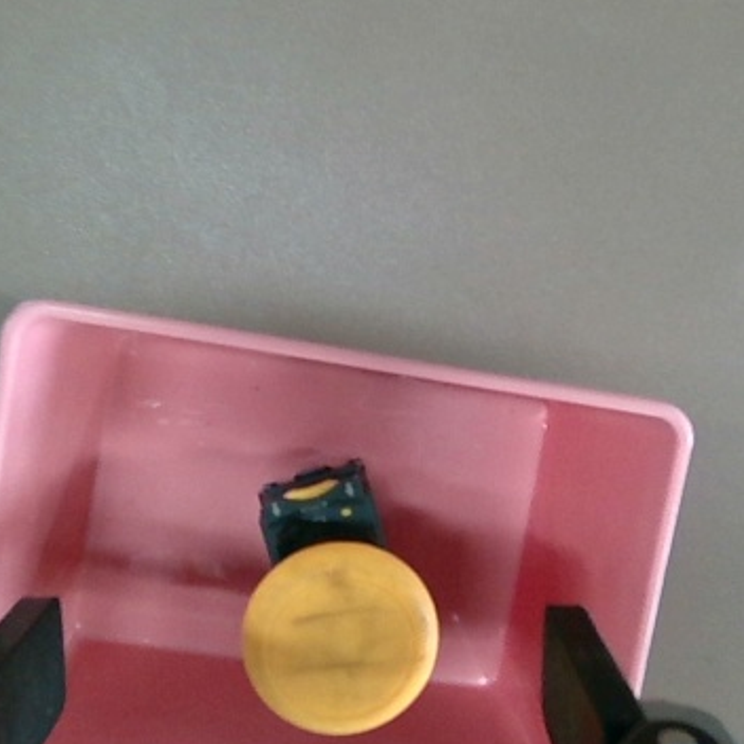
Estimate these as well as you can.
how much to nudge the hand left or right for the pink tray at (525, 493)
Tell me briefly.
6.0 cm to the right, approximately.
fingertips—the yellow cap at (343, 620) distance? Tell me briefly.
It measures 0.8 cm.
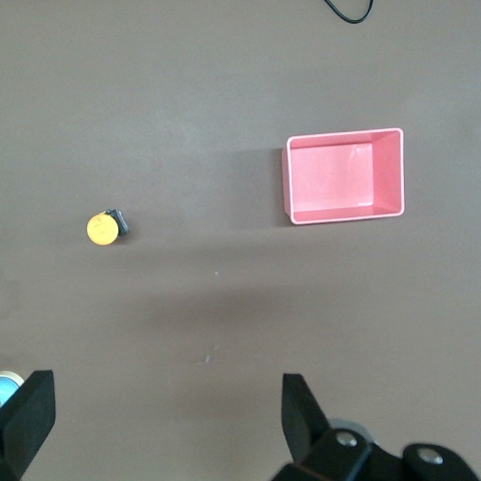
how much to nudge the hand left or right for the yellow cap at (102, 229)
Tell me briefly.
10.4 cm to the left, approximately.
